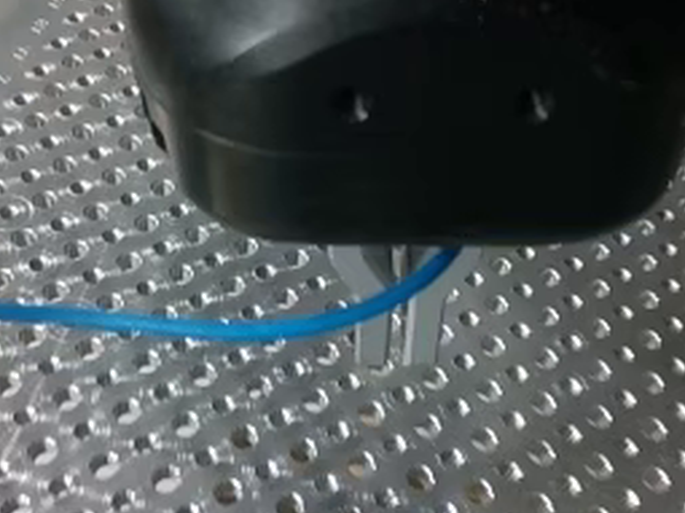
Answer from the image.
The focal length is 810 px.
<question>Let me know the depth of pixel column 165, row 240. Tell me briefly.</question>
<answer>Maybe 0.313 metres.</answer>
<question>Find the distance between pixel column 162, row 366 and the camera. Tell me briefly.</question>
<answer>Approximately 0.279 metres.</answer>
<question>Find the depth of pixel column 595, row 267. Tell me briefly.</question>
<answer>0.336 metres or so.</answer>
